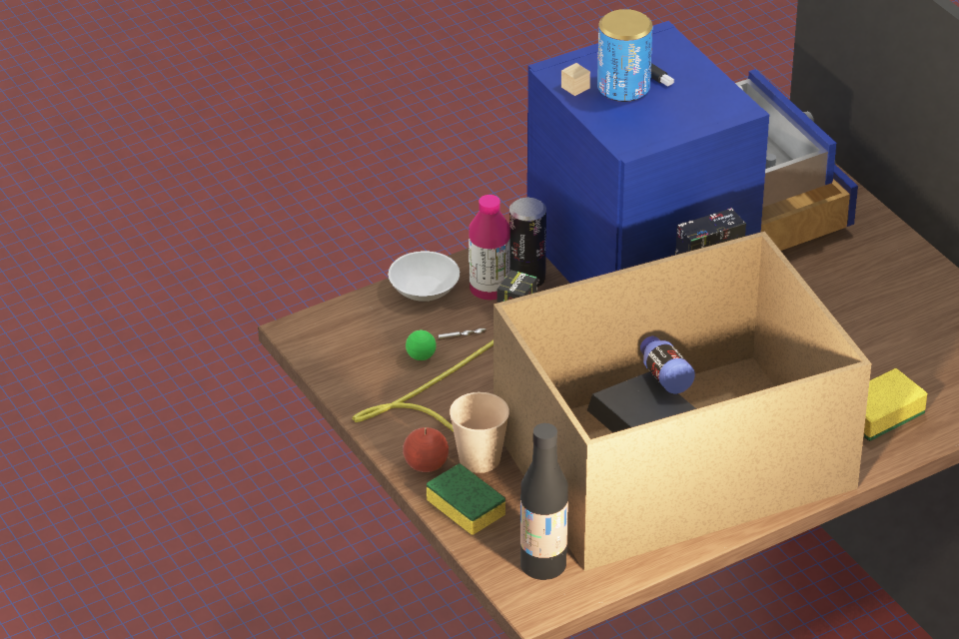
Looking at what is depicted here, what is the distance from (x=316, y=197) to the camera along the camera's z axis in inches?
216.66

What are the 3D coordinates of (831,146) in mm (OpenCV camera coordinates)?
(505, -248, 4088)

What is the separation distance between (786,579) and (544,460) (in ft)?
4.070

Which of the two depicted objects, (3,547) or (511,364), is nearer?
(511,364)

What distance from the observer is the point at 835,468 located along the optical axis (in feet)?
12.335

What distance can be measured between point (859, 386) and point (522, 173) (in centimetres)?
195.9

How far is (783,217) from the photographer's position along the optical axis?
413.0 centimetres

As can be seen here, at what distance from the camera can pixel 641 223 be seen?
3945 mm

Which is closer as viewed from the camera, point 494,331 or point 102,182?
point 494,331

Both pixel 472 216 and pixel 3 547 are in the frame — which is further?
pixel 472 216

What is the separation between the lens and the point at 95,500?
485.0 centimetres

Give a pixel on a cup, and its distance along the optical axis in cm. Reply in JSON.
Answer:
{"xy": [479, 429], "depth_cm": 385.4}

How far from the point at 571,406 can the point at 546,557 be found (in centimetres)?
33.3

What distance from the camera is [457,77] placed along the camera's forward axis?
5811 millimetres

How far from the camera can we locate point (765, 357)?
13.003ft

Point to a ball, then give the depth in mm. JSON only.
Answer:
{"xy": [421, 344], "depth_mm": 3979}

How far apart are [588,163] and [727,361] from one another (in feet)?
1.117

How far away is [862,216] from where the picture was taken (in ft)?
13.975

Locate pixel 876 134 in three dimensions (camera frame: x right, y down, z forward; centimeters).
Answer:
(59.0, -27.5, 423.4)
